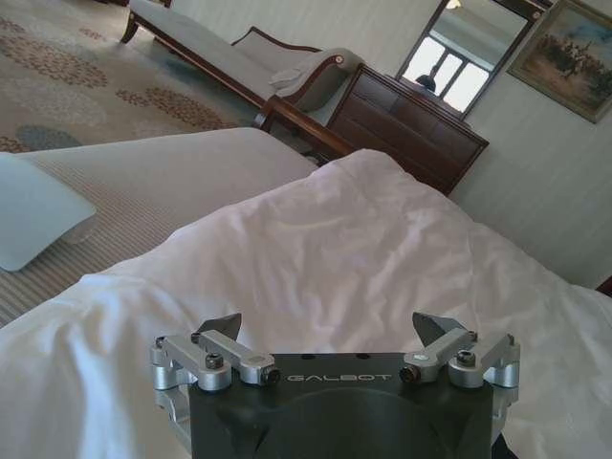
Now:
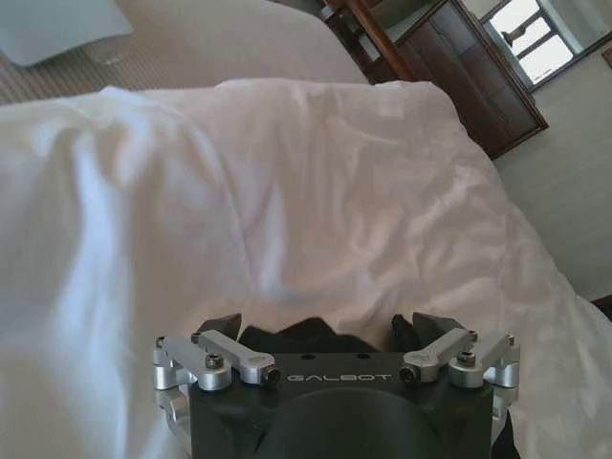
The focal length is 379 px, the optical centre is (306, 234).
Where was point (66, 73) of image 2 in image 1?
[50, 261]
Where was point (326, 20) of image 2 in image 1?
[261, 126]
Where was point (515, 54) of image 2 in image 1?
[438, 94]
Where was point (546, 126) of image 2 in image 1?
[487, 143]
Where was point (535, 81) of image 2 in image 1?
[463, 109]
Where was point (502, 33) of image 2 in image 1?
[420, 80]
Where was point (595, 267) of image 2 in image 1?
[591, 249]
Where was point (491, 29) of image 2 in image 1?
[407, 81]
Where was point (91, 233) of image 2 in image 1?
[91, 396]
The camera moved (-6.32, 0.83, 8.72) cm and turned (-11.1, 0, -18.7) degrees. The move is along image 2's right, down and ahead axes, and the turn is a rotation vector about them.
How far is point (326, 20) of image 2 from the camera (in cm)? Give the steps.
Same point in image 1: (261, 126)
Lens distortion: small
Corrected for the turn = (261, 126) rotated by (11.1, 0, 18.7) degrees = (310, 32)
Parallax in x = 310 - 326 = -16 px
Pixels from centre = 310 - 306 = 4 px
Depth = (focal length * move right - pixels from centre * move ahead) / parallax = (379 * (-6.32) - 4 * 8.72) / (-16) = (-2395.28 - 34.88) / (-16) = -2430.16 / (-16) = 151.9 cm
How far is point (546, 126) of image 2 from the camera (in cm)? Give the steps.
Same point in image 1: (487, 143)
Lens distortion: small
Corrected for the turn = (487, 143) rotated by (11.1, 0, 18.7) degrees = (529, 130)
Parallax in x = 529 - 546 = -17 px
Pixels from centre = 529 - 306 = 223 px
Depth = (focal length * move right - pixels from centre * move ahead) / parallax = (379 * (-6.32) - 223 * 8.72) / (-17) = (-2395.28 - 1944.56) / (-17) = -4339.84 / (-17) = 255.3 cm
